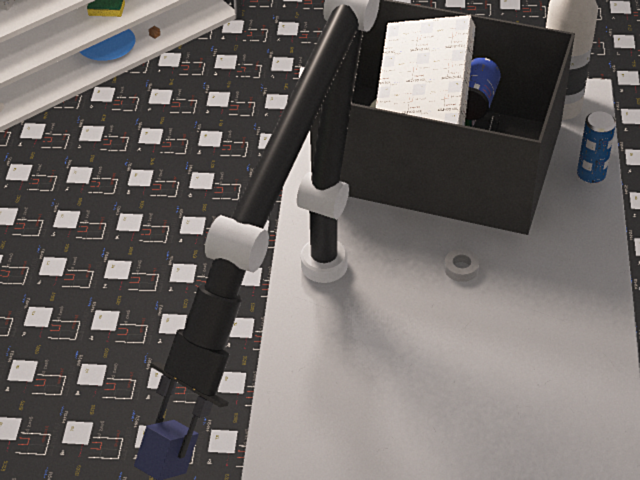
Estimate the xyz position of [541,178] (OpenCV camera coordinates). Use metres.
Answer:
(0.391, -0.108, 2.406)

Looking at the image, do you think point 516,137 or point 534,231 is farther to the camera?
point 534,231

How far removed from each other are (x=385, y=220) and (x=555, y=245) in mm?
301

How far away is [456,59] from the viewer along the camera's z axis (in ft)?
7.79

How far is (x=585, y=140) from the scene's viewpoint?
2.42m

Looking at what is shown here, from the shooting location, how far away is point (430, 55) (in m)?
2.40

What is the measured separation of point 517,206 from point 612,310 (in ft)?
0.79

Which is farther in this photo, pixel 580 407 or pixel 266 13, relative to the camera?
pixel 266 13

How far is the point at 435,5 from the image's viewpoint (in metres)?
4.10

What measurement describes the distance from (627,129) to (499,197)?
1474mm

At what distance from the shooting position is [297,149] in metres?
1.92

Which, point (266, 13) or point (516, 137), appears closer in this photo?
point (516, 137)

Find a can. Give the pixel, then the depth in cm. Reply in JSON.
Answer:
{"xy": [596, 147], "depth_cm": 240.9}

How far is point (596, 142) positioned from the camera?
240.1 cm

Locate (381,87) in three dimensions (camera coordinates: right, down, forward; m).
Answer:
(0.108, -0.269, 2.406)

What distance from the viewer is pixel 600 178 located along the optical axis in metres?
2.47

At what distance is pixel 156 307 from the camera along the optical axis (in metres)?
3.30

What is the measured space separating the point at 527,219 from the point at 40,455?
1278 millimetres
